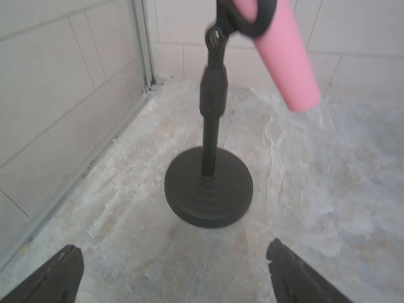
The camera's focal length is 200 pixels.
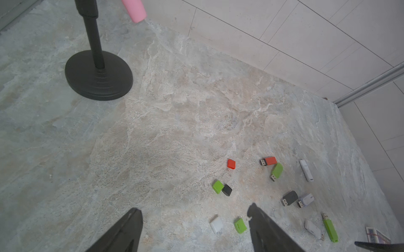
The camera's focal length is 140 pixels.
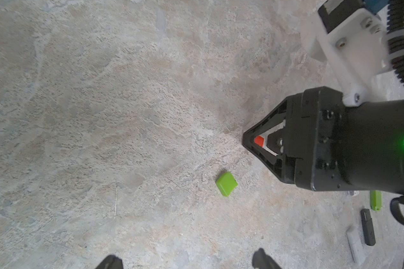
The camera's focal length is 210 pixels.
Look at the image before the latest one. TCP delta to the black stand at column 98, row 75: 18.2 centimeters to the left; 5.8 centimeters up; 21.7 centimeters forward
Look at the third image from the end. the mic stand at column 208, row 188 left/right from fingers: 3.7 centimeters to the right
